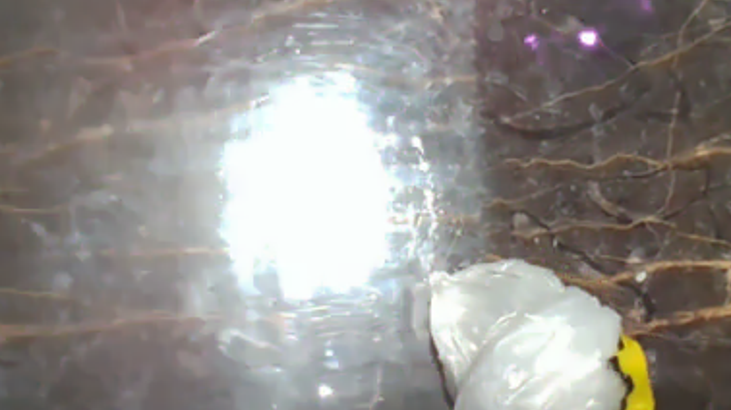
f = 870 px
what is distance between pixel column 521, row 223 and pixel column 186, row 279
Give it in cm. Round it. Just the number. 9
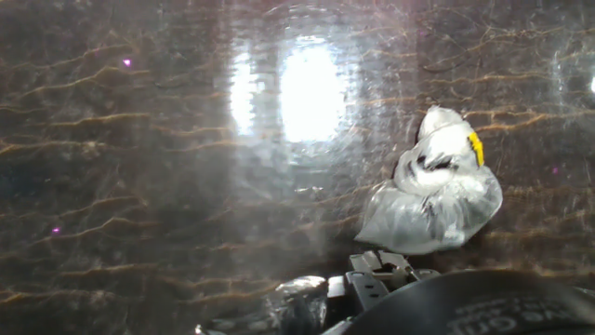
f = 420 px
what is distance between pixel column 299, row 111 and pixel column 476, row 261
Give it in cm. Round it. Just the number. 22
